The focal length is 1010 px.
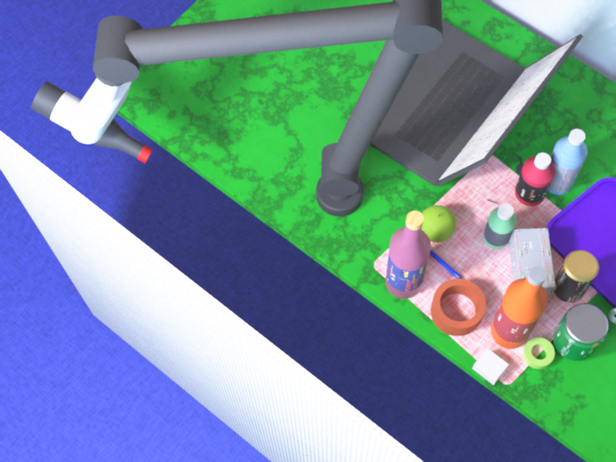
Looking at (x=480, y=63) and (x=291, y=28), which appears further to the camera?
(x=480, y=63)

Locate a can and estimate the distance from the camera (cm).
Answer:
(575, 276), 192.3 cm

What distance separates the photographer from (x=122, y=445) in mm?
2810

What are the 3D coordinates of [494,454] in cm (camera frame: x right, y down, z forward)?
(51.2, 61.3, 277.8)

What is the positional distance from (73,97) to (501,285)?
0.92m

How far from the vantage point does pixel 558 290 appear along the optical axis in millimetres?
2007

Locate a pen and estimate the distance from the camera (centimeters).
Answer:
(445, 265), 205.9 centimeters

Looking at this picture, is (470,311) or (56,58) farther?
(56,58)

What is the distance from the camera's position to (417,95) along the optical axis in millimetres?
2225

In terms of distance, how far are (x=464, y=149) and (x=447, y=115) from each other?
0.11 metres

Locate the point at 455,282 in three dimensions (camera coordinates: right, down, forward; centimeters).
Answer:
(29.2, 10.1, 200.2)

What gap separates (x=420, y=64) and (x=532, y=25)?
0.967ft

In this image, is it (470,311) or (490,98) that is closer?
(470,311)

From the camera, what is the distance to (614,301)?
6.612ft

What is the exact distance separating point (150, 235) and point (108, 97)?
1.33 metres

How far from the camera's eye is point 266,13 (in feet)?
7.67

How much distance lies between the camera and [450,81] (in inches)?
88.05

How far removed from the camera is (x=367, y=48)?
90.23 inches

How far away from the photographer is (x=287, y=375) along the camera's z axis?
176.6 cm
